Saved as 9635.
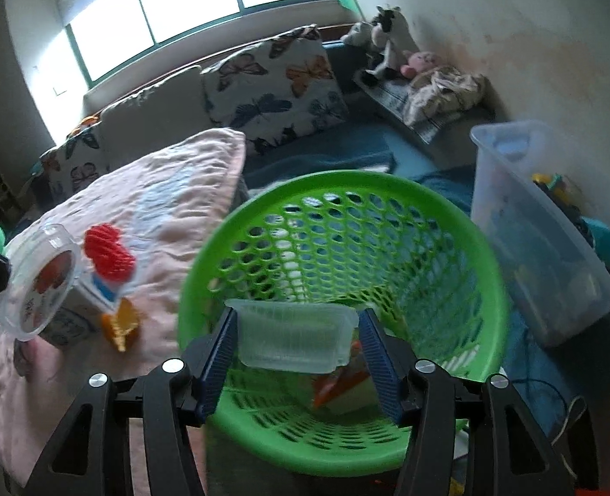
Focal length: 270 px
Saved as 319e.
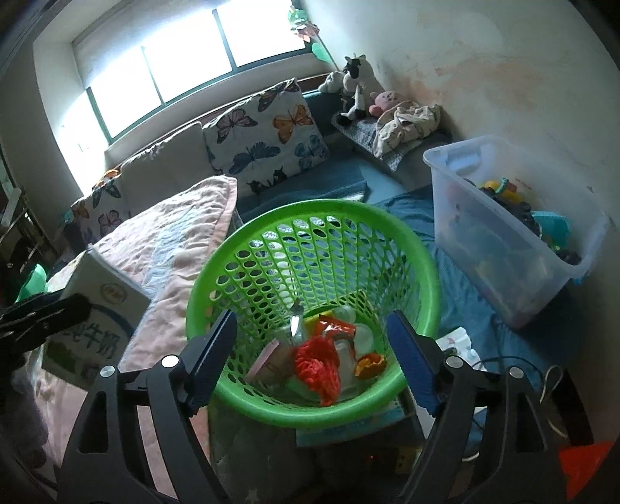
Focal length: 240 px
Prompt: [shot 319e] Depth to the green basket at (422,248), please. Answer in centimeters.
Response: Approx. 22.9cm.

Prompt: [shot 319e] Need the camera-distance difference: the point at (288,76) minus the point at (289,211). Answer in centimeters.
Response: Approx. 120.6cm.

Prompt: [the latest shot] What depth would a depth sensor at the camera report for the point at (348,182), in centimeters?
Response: Approx. 95.2cm.

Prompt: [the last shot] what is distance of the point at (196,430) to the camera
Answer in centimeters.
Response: Approx. 14.8cm.

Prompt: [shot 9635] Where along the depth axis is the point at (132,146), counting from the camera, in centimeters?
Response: Approx. 98.1cm.

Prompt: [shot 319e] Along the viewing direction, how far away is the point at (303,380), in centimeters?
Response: Approx. 20.6cm.

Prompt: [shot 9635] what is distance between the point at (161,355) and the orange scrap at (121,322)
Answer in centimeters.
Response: Approx. 5.4cm.

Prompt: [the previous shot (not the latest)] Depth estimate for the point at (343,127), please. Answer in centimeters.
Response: Approx. 104.8cm.

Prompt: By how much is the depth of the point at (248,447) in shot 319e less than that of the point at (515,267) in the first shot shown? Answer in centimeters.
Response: 21.9cm.

